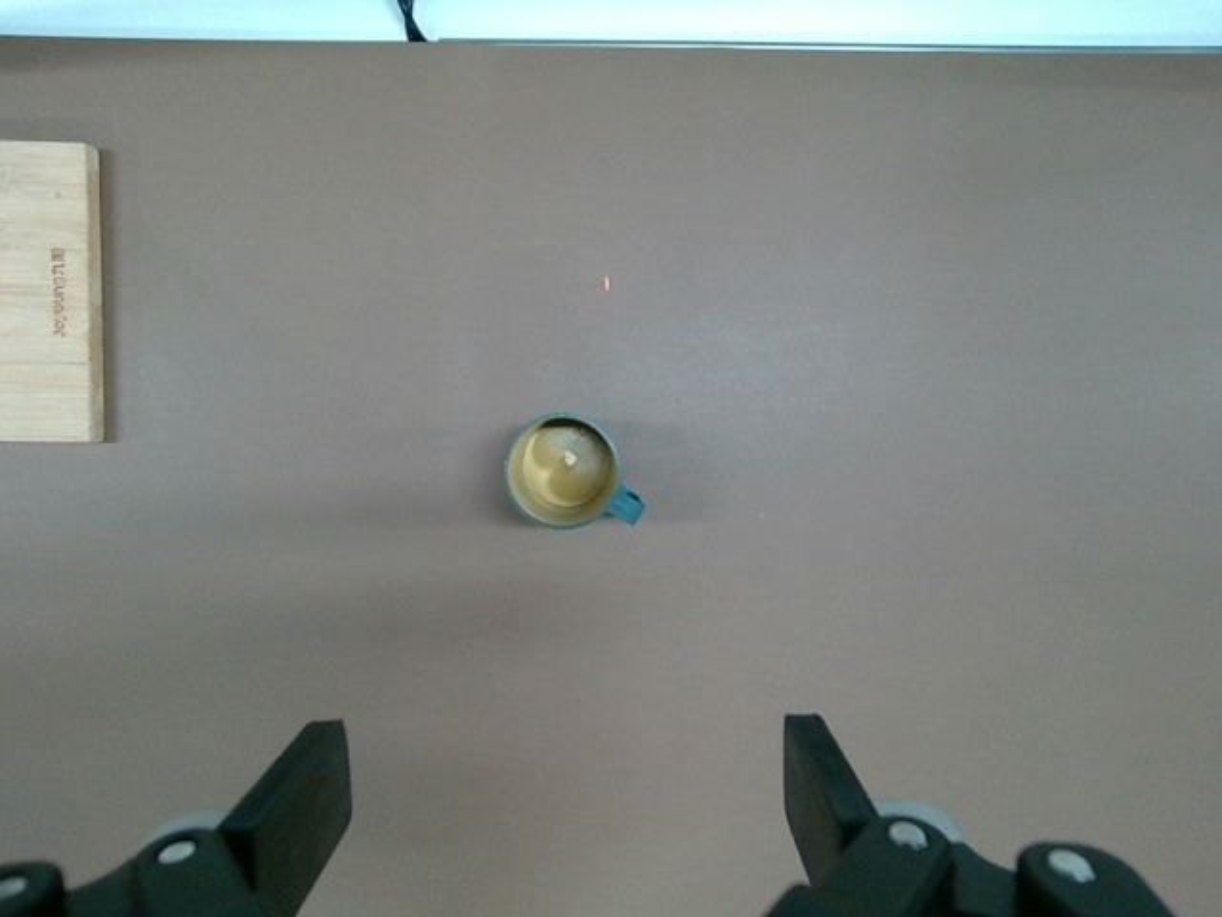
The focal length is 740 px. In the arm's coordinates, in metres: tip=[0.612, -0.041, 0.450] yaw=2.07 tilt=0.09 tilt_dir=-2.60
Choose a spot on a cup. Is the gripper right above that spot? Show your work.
Cup: at (564, 472)
Going straight down, the gripper lands at: (600, 517)
Error right in the image ≈ -0.028 m
Error up in the image ≈ 0.039 m
Image right, in the arm's axes = (cos(yaw), sin(yaw)) = (cos(2.07), sin(2.07)) = (-0.479, 0.878)
Image up, in the arm's axes = (-sin(yaw), cos(yaw)) = (-0.878, -0.479)
Move = error right × image right + error up × image up = -0.028 × (-0.479, 0.878) + 0.039 × (-0.878, -0.479) = (-0.021, -0.043) m
New position = tip + move = (0.612, -0.041) + (-0.021, -0.043) = (0.591, -0.084) m
Distance to move = √((-0.021)² + (-0.043)²) = 0.048 m
Lined up (within 0.02 m)? 0.048 ≥ 0.02, so no
